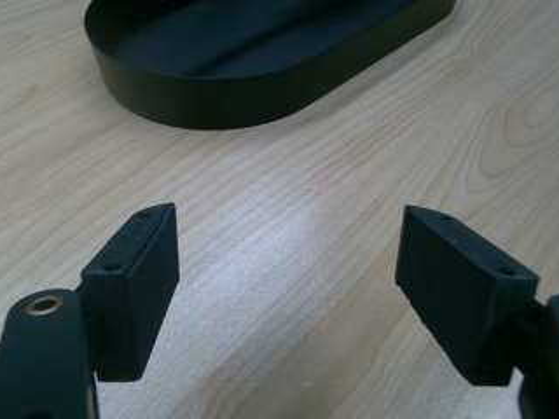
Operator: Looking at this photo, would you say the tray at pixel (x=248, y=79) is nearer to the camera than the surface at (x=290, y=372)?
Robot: no
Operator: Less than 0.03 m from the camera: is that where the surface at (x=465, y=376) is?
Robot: no
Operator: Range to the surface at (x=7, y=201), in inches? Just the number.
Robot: 6.4
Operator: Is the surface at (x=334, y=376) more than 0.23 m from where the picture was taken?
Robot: no
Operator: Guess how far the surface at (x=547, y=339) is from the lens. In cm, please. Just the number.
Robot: 6.4
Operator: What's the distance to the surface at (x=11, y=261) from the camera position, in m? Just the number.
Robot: 0.145
